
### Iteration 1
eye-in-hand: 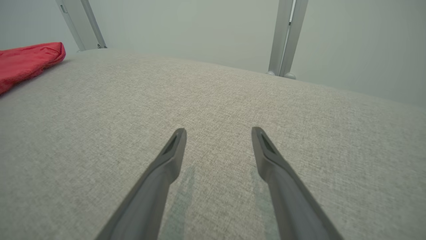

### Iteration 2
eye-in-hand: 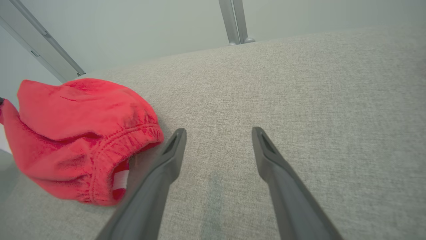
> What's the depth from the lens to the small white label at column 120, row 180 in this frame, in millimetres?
About 146 millimeters.
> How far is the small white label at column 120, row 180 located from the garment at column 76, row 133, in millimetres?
About 55 millimeters.
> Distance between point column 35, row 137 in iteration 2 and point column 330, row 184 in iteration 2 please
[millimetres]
About 247 millimeters.
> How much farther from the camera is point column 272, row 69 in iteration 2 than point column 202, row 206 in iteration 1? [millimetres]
107 millimeters.
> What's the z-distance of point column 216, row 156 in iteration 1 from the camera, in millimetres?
About 132 millimeters.
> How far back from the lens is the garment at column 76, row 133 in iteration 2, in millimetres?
About 136 millimeters.
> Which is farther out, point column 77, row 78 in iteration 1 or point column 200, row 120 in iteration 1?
Point column 77, row 78 in iteration 1.
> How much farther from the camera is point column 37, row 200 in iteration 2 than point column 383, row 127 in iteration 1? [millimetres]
30 millimeters.
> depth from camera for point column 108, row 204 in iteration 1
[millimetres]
About 107 millimeters.
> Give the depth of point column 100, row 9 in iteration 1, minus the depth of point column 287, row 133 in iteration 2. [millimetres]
670 millimeters.
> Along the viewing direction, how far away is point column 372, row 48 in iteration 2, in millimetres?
About 187 millimeters.
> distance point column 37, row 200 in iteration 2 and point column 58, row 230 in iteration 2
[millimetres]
About 74 millimeters.
